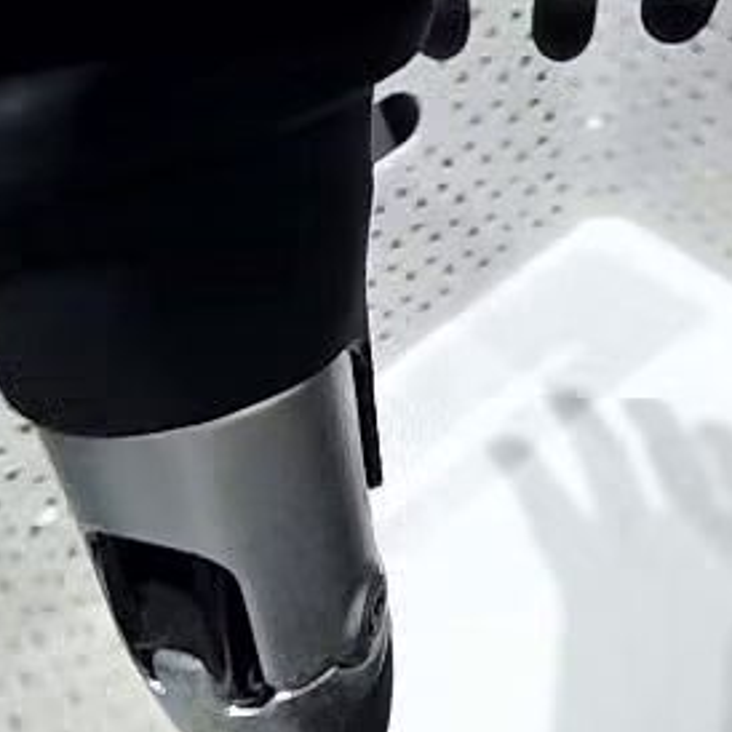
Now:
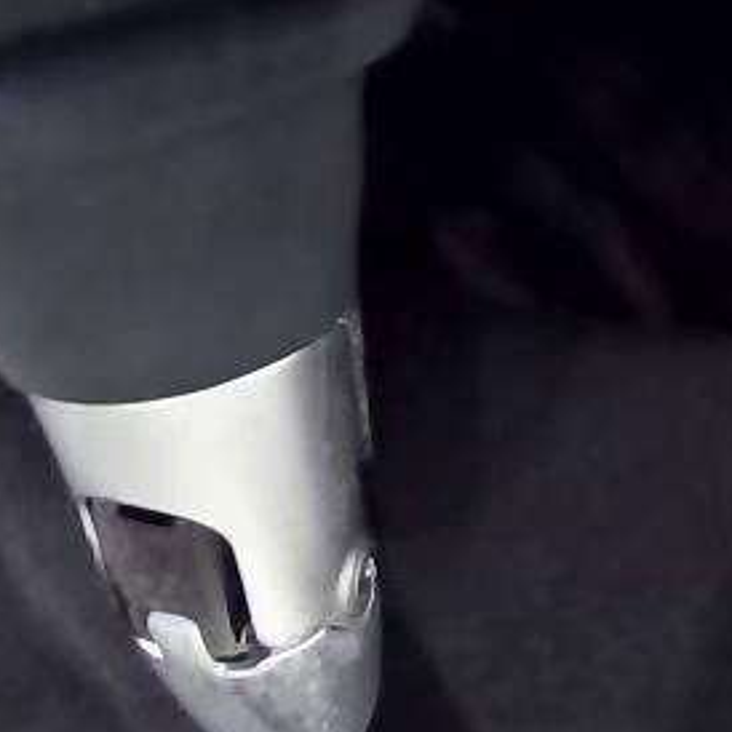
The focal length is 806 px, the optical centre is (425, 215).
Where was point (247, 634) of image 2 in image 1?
on the gripper
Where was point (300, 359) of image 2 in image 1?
on the gripper
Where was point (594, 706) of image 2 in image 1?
out of view
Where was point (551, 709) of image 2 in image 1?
out of view
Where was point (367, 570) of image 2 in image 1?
on the gripper
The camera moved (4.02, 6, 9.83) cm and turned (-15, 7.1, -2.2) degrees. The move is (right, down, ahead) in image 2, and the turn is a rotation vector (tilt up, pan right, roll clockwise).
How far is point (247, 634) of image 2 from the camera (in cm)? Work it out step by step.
In image 1: it moves with the camera, so can't triangulate
Depth by eye: about 7.5 cm
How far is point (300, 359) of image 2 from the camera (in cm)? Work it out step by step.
In image 1: it moves with the camera, so can't triangulate
Depth by eye: about 6.2 cm
